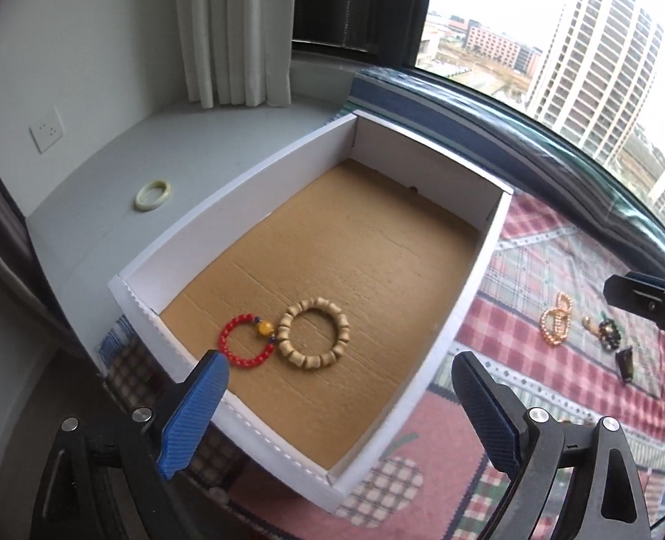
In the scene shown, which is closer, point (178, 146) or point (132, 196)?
point (132, 196)

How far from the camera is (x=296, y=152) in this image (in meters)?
0.39

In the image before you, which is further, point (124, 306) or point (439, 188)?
point (439, 188)

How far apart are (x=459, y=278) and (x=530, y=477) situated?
38.4cm

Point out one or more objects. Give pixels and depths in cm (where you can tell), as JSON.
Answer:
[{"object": "white box", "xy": [247, 188], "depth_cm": 35.4}, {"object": "tan wooden bracelet", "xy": [314, 333]}, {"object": "pale green bangle", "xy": [155, 194]}, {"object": "red bead bracelet", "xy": [244, 343]}]

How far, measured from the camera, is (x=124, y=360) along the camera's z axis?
289 millimetres

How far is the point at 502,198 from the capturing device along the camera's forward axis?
0.37 meters

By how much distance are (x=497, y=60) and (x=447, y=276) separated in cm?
60.3

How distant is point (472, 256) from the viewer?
0.42m

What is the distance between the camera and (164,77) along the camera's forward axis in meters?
0.63

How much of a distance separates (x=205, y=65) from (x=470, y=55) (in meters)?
0.68

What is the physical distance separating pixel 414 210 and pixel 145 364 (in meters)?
0.46

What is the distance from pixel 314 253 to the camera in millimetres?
400

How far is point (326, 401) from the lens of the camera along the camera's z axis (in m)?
0.29

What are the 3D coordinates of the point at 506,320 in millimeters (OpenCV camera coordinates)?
(253, 73, 366)

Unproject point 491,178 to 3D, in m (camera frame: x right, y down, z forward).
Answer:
(0.248, -0.143, 0.390)

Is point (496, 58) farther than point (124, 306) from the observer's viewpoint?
Yes

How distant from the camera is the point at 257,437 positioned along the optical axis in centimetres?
18.5
